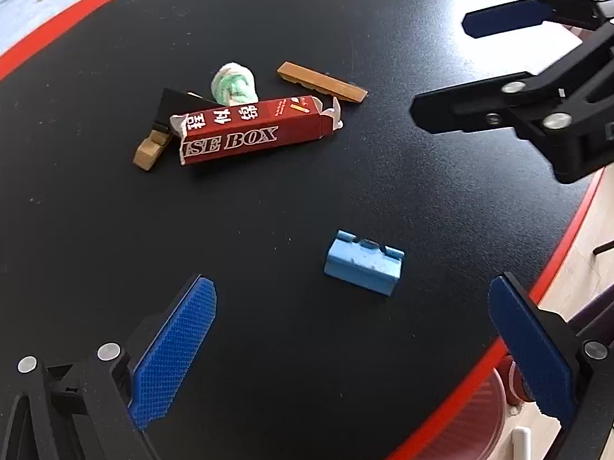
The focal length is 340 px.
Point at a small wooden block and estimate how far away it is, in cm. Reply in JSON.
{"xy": [148, 152], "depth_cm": 16.5}
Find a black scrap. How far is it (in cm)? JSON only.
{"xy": [177, 102], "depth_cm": 16.5}
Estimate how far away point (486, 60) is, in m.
0.256
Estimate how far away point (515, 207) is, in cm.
18.2
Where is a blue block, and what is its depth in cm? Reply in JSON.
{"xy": [364, 263], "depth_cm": 14.3}
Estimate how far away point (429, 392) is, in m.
0.127
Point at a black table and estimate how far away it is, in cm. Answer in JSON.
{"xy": [71, 254], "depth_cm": 13.5}
